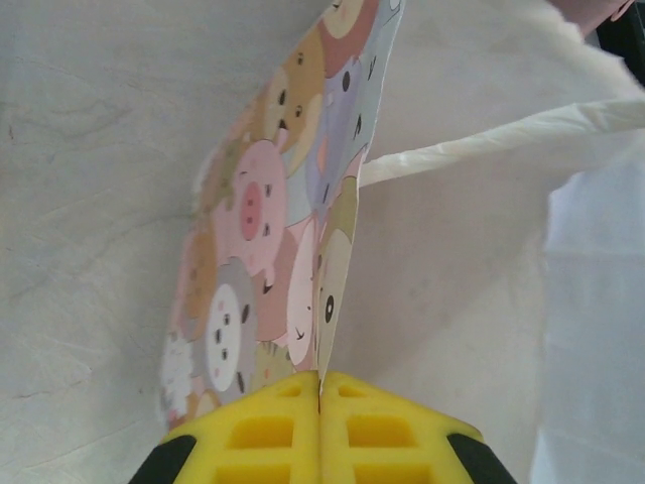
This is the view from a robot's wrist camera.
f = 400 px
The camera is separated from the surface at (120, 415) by 32.6 cm.
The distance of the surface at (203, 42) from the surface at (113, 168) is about 16.6 cm.
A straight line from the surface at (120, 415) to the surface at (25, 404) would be 7.3 cm long.
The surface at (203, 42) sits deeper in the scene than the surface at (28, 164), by 6.1 cm.
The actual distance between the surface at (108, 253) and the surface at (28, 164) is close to 11.1 cm.
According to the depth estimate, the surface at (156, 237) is 36.4 cm from the camera.
